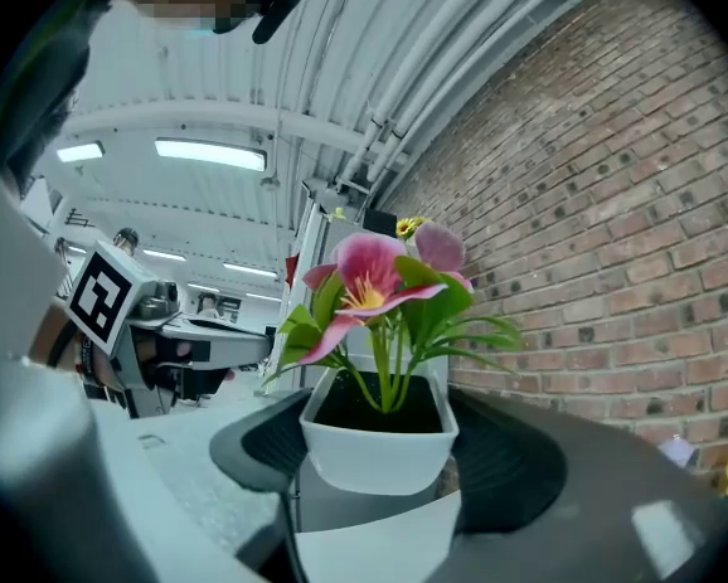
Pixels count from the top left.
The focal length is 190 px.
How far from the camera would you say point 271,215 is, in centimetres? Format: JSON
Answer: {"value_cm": 270.4}
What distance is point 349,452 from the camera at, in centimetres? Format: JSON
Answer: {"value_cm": 7.6}
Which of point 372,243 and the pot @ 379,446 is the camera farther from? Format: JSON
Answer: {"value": "point 372,243"}
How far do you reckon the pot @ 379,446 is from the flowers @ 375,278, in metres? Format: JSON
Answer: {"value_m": 0.082}
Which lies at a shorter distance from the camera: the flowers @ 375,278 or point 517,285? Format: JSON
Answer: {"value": "flowers @ 375,278"}
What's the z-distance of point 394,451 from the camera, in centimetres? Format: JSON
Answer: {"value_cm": 7.2}
